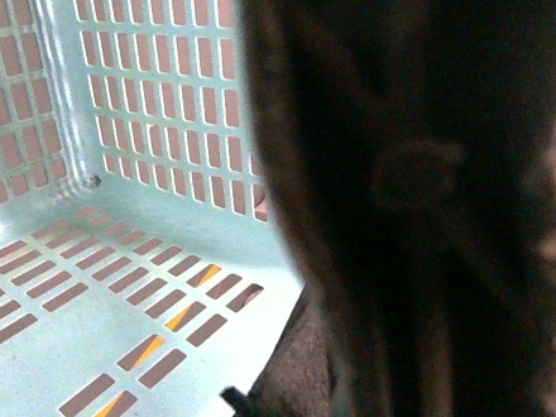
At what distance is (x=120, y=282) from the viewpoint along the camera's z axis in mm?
274

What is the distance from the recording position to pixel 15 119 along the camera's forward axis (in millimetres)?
298

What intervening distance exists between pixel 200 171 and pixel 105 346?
109 millimetres

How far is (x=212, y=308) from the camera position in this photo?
0.25m

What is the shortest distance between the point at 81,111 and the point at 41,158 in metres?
0.04

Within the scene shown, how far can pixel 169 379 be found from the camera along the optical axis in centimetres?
22.1

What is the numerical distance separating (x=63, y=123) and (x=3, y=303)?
118 millimetres

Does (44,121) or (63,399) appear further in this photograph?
(44,121)

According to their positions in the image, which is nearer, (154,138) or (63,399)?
(63,399)

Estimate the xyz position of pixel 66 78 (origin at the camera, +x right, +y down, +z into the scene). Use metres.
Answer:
(-0.132, -0.081, 0.315)

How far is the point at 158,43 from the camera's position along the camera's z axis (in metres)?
0.28

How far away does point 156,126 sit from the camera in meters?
0.31

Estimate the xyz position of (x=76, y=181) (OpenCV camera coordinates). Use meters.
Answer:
(-0.136, -0.019, 0.345)

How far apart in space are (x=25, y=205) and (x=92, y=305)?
10.1 cm

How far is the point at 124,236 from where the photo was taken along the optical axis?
309mm

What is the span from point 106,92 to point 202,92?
0.263ft

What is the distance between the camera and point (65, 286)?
27.7cm

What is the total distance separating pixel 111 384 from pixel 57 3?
218 mm

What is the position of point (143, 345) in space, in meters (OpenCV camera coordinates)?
(-0.062, 0.063, 0.239)

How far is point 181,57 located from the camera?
0.884 feet
